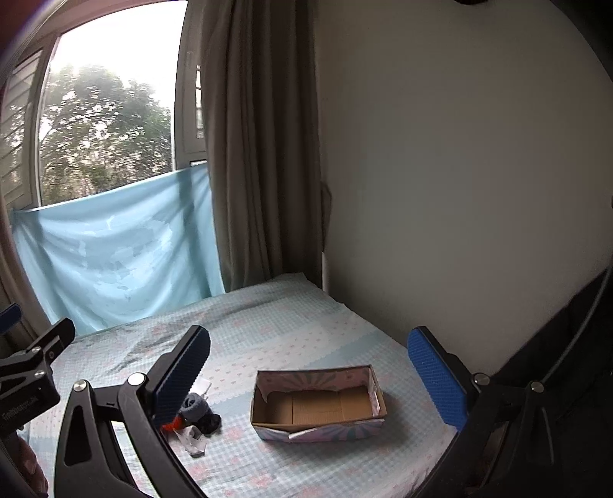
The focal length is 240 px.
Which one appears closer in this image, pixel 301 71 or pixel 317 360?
pixel 317 360

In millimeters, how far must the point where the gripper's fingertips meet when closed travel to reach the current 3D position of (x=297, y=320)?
768

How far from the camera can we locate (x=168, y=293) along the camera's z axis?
1.055 meters

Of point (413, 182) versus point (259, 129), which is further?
point (259, 129)

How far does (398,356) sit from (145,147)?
1360mm

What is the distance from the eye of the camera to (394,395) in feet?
1.789

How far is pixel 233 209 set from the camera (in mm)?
953

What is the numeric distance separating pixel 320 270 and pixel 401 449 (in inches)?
37.28

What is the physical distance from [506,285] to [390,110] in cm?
67.4

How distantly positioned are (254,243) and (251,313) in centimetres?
32.6

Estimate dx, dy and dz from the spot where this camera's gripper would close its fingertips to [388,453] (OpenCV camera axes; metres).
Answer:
(0.188, 0.410, 0.257)

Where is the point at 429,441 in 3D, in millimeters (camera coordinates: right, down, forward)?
(298, 440, 388)

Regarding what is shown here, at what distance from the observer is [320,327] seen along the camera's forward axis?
84.0 cm

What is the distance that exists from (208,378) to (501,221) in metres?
0.949

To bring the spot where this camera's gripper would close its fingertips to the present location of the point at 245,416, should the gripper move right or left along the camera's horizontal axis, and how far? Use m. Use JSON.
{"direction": "left", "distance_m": 0.162}

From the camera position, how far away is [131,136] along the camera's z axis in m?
0.765

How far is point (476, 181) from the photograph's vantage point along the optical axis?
498mm

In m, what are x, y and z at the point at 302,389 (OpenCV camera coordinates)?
(-0.011, 0.342, 0.567)

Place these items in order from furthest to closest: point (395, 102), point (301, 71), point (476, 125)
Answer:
point (301, 71) → point (395, 102) → point (476, 125)

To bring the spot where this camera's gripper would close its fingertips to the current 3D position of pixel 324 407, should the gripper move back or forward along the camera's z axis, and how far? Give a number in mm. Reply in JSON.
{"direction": "forward", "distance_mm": 394}

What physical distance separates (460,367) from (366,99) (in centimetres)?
95.4

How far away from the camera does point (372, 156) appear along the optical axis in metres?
0.806

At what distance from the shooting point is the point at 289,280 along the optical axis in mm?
1096

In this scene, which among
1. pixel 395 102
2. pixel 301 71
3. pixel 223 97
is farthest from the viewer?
pixel 301 71

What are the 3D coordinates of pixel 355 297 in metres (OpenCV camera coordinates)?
(0.230, 0.172, 1.085)

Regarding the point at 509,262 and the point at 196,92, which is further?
the point at 196,92

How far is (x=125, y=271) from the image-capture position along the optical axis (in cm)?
89.1
